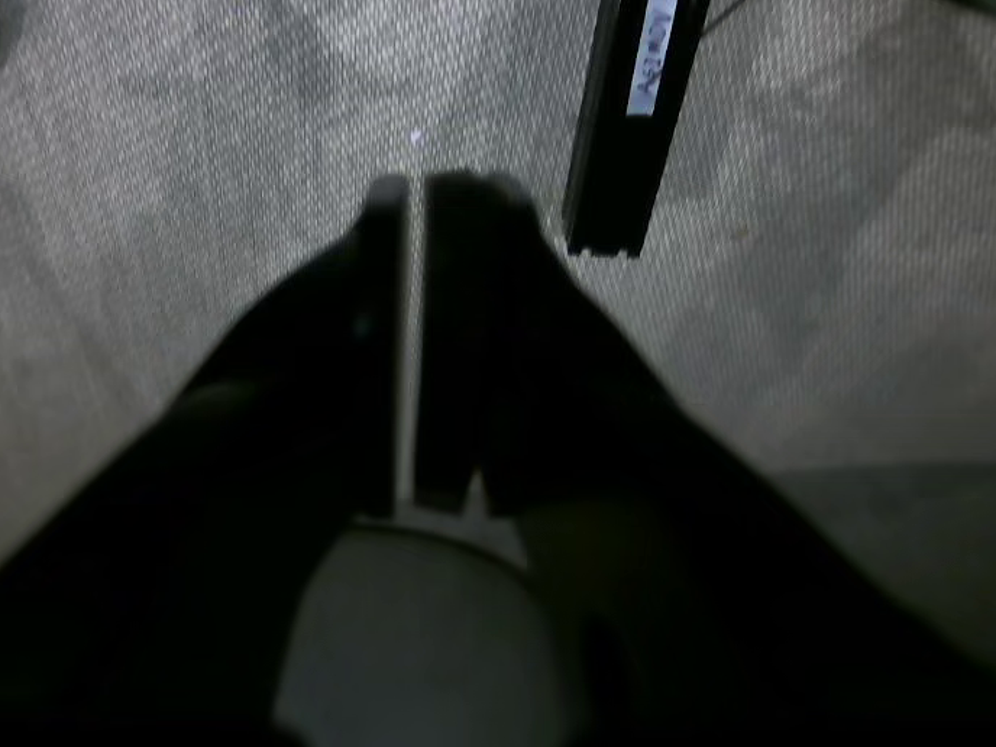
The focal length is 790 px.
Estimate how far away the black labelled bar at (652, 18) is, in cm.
58.5
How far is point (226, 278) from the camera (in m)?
0.785
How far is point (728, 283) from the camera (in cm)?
76.2
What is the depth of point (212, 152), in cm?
69.7
